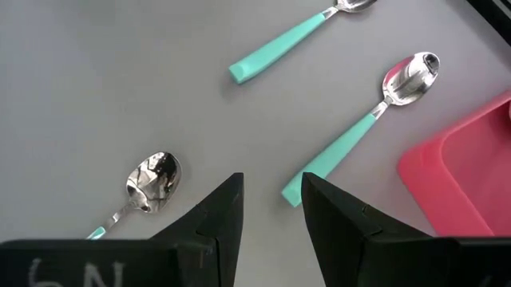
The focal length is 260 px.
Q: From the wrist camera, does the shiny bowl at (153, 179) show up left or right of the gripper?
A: left
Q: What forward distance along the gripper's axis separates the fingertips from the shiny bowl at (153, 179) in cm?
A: 9.3
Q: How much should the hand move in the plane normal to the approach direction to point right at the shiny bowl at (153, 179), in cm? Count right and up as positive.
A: (-9.3, -4.8)
